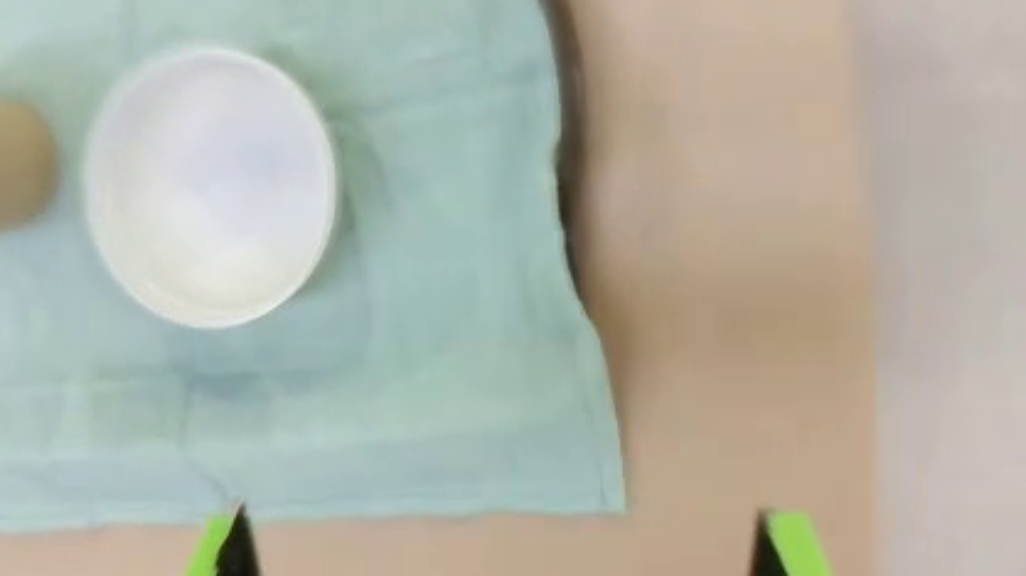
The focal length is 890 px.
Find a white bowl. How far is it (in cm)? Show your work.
Location: (212, 185)
Endpoints: (210, 48), (210, 326)
Size in pixels = 326 - 48 = 278 px
Physical size: about 12.0 cm
Depth = focal length * physical size / size in pixels = 890 * 12.0 / 278 = 38.4 cm
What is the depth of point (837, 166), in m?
0.358
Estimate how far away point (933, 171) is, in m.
1.190
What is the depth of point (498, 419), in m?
0.384
